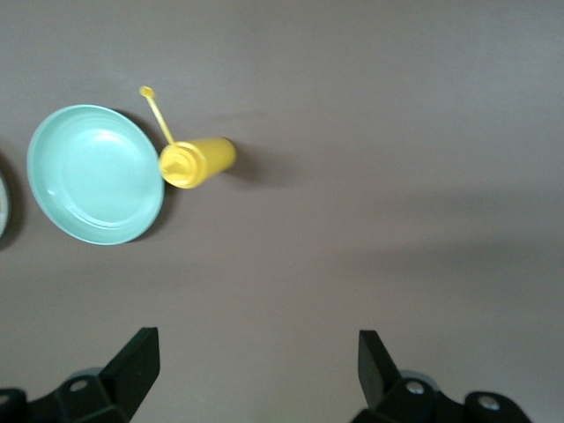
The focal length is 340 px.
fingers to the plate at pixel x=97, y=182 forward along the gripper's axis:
35 centimeters.
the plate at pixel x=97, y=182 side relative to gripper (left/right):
Left.
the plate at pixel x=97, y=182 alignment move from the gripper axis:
Left by 26 centimeters, up by 6 centimeters.
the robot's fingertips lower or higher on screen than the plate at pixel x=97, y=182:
Lower.
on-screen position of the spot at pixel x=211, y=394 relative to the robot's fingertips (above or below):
Below.
